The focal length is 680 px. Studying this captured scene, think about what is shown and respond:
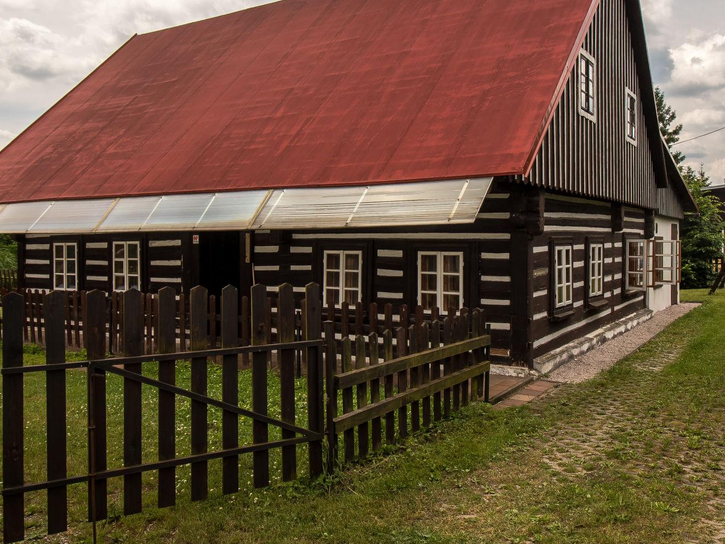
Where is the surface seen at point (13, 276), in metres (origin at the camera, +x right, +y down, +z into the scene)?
(-9.33, 0.07, 19.05)

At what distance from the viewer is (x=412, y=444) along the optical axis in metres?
6.96

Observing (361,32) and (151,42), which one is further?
(151,42)

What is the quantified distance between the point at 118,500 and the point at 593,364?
8356mm

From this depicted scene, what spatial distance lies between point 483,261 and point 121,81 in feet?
45.3

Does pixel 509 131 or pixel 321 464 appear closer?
pixel 321 464

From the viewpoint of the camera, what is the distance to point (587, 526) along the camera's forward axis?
5070 millimetres

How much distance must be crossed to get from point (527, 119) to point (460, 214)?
222 centimetres

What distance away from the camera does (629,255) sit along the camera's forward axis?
661 inches

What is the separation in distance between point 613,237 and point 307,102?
24.7 feet

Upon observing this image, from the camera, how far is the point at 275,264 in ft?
43.6

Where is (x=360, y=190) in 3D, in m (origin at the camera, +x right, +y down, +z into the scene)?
(-0.02, -1.32, 10.92)

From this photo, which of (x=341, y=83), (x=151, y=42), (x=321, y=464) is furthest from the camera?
(x=151, y=42)

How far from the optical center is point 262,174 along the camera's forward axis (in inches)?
496

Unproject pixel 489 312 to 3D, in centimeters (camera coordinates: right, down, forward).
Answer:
(202, 63, 1077)

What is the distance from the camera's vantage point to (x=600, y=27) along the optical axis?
1330 cm

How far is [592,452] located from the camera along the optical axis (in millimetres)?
6813

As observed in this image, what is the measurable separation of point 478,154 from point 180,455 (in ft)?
19.2

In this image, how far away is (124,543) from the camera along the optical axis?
501 cm

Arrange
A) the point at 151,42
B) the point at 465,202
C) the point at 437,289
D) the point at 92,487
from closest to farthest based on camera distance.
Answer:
the point at 92,487 < the point at 465,202 < the point at 437,289 < the point at 151,42

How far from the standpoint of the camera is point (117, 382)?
10.9m

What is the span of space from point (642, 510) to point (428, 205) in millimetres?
5429

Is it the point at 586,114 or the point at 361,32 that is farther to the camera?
the point at 361,32
